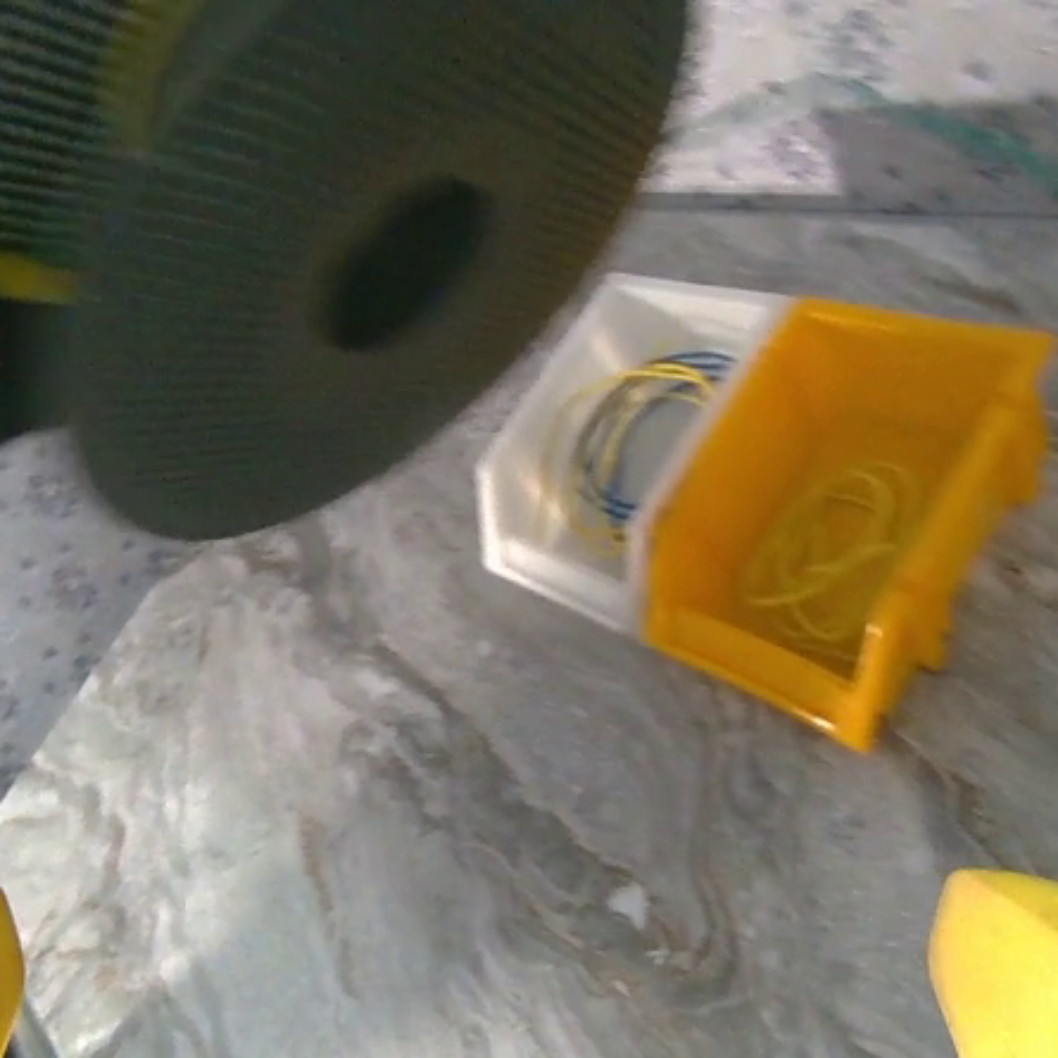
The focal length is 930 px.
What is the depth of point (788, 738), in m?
0.434
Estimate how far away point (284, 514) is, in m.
0.284
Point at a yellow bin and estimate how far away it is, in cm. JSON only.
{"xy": [857, 464], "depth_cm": 46.9}
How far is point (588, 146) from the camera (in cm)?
22.9
